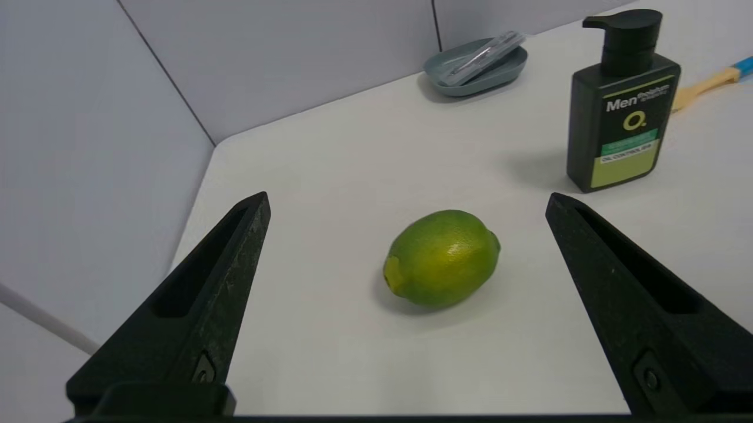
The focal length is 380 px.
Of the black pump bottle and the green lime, the green lime is less tall.
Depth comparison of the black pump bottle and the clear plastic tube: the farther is the clear plastic tube.
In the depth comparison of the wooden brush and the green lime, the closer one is the green lime.
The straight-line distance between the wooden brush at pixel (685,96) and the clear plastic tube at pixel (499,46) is 23.1 cm.
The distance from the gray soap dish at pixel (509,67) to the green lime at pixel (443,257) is 35.2 cm.
